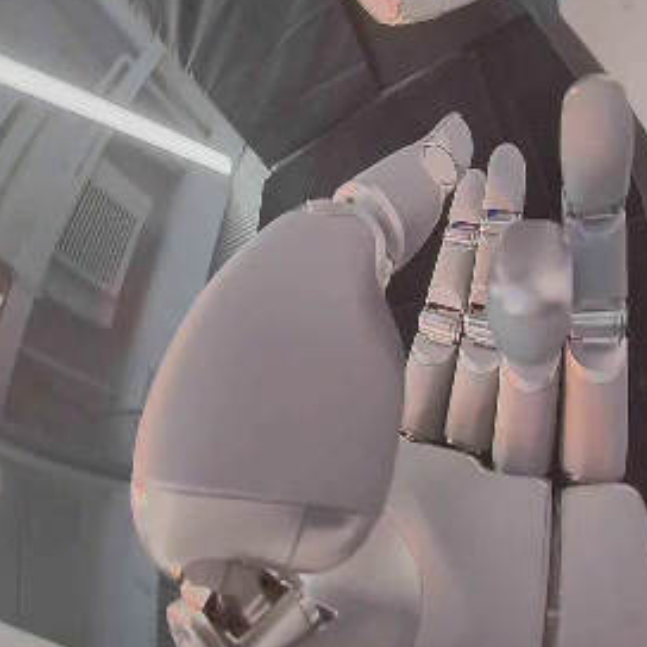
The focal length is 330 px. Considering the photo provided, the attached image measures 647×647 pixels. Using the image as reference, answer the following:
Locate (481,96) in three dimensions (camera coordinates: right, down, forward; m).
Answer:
(0.507, -0.589, 0.850)

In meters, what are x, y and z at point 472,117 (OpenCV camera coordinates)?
(0.464, -0.519, 0.855)

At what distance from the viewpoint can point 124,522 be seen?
145.7cm

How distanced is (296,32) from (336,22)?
153 mm

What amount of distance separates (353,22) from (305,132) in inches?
17.09

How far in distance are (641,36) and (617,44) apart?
44 mm

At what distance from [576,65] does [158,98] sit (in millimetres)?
2908

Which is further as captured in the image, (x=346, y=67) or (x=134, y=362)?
(x=134, y=362)

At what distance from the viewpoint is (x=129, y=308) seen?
1.851 m

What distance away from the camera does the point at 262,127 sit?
128.2 cm

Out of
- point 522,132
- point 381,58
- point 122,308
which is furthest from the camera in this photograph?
point 122,308

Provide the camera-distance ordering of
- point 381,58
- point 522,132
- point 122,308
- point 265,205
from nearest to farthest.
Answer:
point 522,132 < point 381,58 < point 265,205 < point 122,308

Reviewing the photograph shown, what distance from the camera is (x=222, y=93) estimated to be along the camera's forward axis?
1187 millimetres

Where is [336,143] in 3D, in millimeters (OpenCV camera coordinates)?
(42, -575, 1211)

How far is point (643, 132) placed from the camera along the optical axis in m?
0.171

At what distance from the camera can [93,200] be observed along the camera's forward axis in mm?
1623

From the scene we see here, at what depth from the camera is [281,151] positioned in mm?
1363

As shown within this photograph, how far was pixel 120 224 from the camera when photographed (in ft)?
5.728

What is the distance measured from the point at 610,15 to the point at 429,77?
1022mm

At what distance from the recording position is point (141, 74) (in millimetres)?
1870

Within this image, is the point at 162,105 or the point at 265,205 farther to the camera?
the point at 162,105

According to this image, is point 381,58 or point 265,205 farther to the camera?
point 265,205

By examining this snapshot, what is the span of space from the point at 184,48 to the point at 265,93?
0.443m
